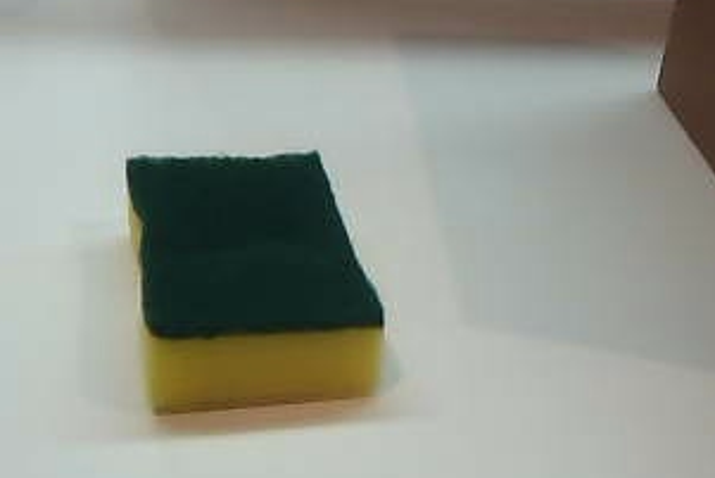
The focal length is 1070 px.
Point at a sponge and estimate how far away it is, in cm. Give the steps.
Location: (262, 310)
Opposite edges: (143, 286), (359, 266)
Size in pixels = √((359 − 143)² + (286 − 266)²) = 217 px
Actual size ≈ 6.6 cm
Depth = focal length × actual size / size in pixels = 1070 × 6.6 / 217 = 32.5 cm
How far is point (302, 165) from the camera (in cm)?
37.7
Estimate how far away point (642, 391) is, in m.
0.34
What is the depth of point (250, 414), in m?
0.32
